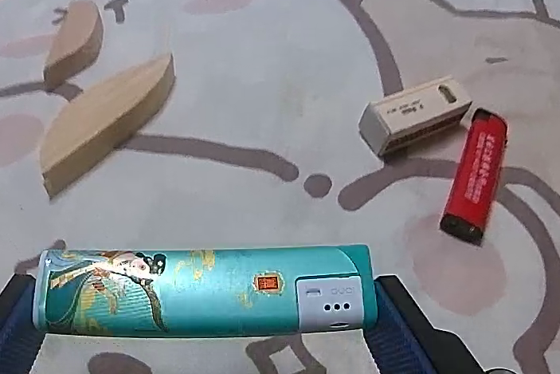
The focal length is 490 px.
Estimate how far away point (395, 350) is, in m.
0.093
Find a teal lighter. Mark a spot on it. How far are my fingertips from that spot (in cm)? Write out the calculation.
Where the fingertips would meet: at (211, 288), depth ≈ 12.9 cm
Teal lighter: at (226, 293), depth ≈ 10.6 cm
Ahead = object depth - fingertip depth = 10.6 - 12.9 = -2.3 cm
Right of the fingertips ≈ 0.3 cm
Down from the fingertips ≈ -0.5 cm
Distance = √(ahead² + right² + down²) = √((-2.3)² + 0.3² + (-0.5)²) = 2.4 cm
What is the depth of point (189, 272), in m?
0.109
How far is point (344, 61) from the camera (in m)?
0.266
